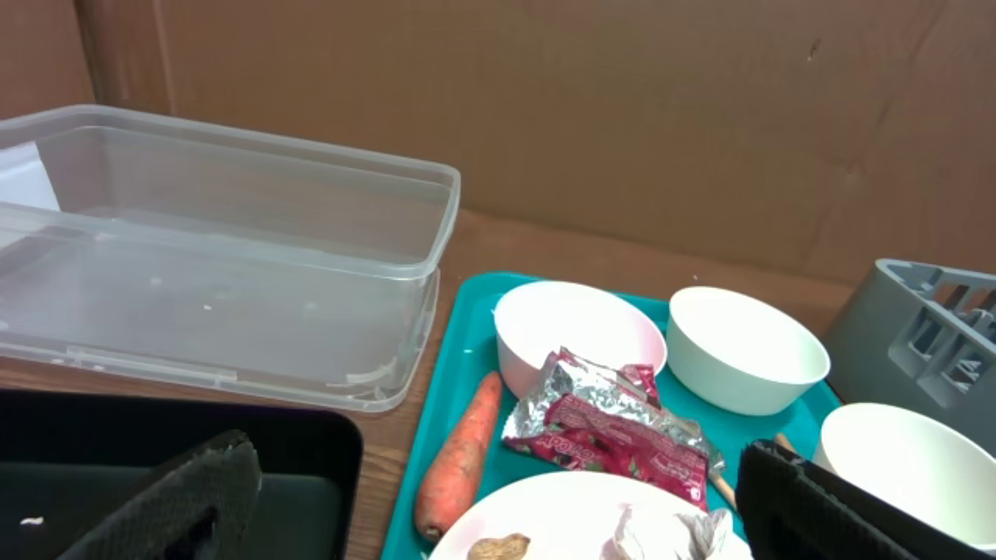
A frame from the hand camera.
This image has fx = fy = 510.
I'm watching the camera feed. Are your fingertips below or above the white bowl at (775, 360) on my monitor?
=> Below
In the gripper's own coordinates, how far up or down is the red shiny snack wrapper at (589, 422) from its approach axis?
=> Down: 11.5 cm
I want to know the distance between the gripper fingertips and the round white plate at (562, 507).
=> Roughly 18.8 cm
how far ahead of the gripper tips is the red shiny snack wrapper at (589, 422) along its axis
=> Roughly 13.9 cm
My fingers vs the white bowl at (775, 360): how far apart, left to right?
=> Right: 22.3 cm
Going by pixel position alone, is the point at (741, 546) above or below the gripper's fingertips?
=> Below
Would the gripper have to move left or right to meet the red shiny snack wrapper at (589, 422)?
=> Right
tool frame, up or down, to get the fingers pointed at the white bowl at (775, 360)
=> Down
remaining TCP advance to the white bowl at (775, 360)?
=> Roughly 26.5 cm
